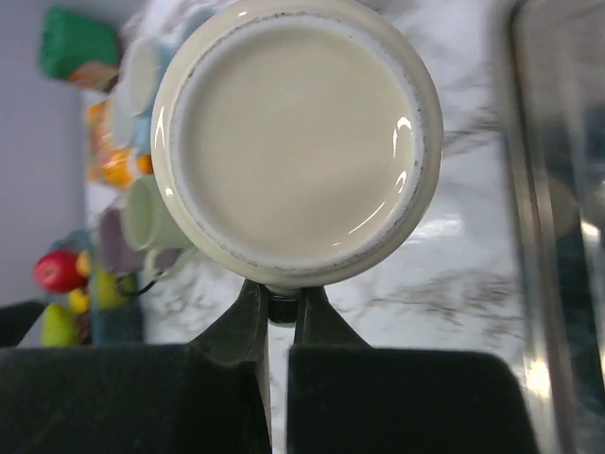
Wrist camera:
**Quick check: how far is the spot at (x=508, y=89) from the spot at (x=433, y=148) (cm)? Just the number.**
20.2

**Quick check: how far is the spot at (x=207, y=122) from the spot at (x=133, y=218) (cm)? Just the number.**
41.7

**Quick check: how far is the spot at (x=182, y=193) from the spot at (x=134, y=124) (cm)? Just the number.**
42.7

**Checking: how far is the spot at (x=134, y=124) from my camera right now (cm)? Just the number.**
47.1

